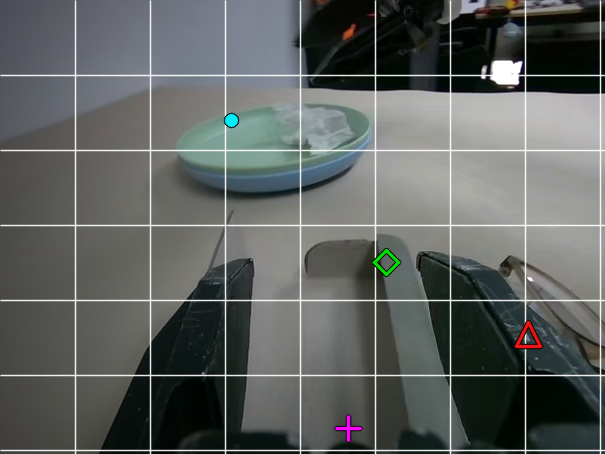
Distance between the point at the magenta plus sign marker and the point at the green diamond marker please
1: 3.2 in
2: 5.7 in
1
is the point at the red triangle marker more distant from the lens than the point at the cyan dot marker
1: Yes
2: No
2
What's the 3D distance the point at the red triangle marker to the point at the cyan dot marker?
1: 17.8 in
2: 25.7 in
1
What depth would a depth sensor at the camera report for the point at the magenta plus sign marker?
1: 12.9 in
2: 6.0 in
2
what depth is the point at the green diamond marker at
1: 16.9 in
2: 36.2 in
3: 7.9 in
3
